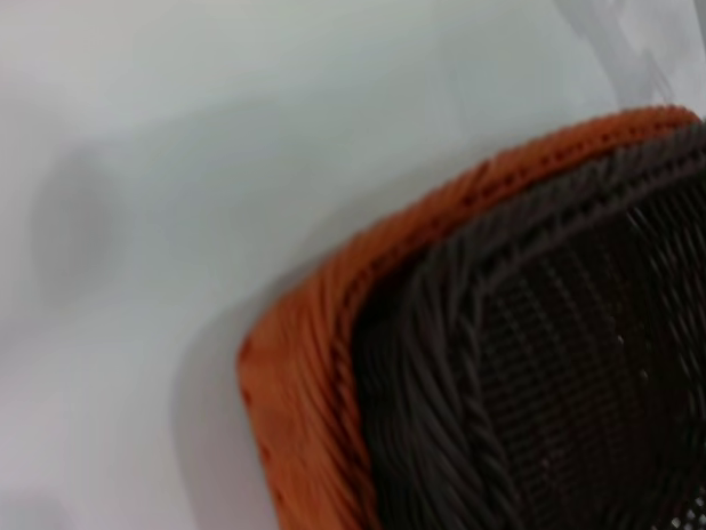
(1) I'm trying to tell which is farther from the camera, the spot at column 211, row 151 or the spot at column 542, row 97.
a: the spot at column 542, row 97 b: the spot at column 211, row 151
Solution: a: the spot at column 542, row 97
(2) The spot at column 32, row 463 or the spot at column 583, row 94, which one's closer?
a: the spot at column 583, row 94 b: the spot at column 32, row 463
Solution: b: the spot at column 32, row 463
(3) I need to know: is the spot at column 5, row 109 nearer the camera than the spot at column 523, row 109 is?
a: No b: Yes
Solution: b: Yes
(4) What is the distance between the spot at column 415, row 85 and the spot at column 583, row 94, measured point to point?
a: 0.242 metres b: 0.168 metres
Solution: b: 0.168 metres
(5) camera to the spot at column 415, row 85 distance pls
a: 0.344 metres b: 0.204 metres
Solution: a: 0.344 metres
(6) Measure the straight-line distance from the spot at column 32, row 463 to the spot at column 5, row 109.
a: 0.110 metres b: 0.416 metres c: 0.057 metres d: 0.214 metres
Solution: a: 0.110 metres
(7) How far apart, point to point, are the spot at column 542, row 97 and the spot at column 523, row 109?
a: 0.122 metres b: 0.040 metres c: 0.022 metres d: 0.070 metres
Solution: c: 0.022 metres
